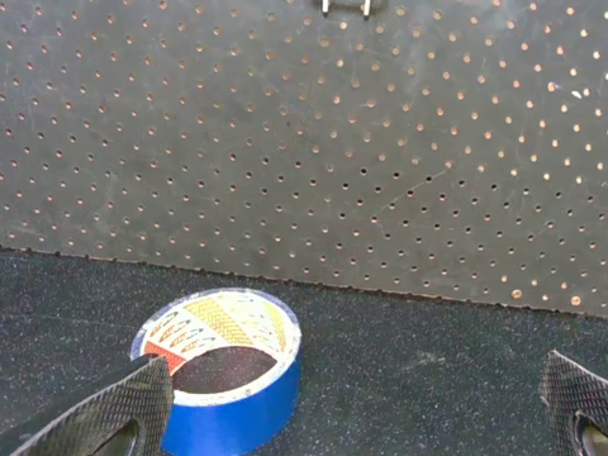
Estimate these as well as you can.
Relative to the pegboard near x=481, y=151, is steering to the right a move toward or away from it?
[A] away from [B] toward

[B]

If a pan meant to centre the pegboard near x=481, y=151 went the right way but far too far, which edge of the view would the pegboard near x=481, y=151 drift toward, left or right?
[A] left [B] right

[A]

